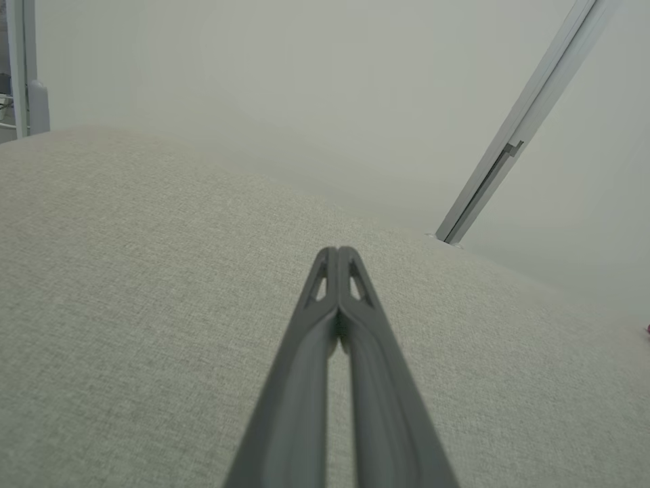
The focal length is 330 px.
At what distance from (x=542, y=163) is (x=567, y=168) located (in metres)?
0.054

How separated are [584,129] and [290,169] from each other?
24.12 inches

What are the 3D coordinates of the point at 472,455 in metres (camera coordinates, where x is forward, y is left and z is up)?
(0.211, -0.096, -0.138)

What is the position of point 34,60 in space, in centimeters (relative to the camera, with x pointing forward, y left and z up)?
(73.9, 65.1, 41.0)

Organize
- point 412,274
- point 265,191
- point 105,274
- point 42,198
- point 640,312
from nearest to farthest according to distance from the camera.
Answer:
point 105,274 < point 42,198 < point 412,274 < point 265,191 < point 640,312

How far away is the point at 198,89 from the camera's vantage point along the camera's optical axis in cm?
70.5

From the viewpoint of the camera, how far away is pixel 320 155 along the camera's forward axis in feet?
2.400

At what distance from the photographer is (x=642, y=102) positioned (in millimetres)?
564

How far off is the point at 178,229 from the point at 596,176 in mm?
792

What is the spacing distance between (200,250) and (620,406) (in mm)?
406

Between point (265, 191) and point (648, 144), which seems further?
point (648, 144)

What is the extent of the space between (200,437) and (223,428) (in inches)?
0.46

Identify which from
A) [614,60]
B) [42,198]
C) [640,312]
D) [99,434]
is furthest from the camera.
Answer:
[640,312]

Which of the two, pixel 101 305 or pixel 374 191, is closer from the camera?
pixel 101 305

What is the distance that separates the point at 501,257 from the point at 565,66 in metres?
0.425

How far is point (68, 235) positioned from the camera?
25.6 cm

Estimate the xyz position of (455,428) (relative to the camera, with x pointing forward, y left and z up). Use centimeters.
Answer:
(22.3, -8.9, -12.6)

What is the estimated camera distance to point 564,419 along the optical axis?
0.253 metres

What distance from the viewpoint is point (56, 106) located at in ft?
2.566

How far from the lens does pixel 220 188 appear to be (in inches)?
15.33

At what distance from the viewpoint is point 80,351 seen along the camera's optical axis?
193mm

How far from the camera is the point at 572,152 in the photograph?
634 mm
